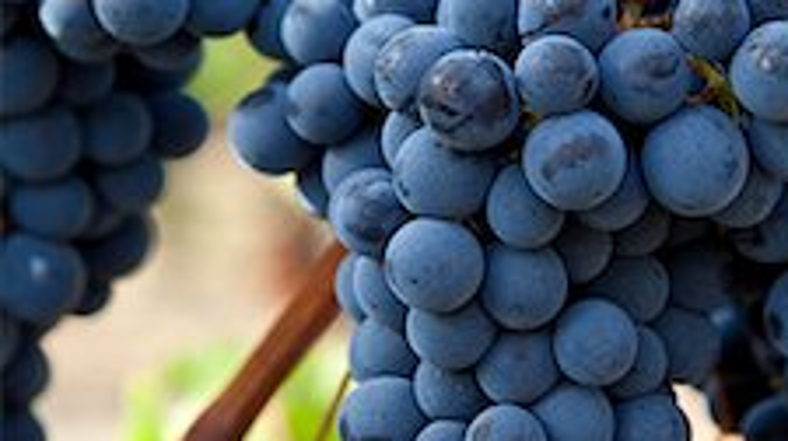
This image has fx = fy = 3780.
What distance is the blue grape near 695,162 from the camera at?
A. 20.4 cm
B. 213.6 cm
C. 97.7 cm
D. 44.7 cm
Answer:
D
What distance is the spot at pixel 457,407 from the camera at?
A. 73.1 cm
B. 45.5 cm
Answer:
B
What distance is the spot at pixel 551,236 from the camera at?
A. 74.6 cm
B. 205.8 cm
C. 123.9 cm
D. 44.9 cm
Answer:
D
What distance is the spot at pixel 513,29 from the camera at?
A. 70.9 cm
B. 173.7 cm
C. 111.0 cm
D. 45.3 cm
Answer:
D
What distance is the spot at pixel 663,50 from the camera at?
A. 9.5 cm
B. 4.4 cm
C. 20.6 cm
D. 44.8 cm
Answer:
D
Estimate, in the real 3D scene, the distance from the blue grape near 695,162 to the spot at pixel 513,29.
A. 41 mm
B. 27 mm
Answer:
B
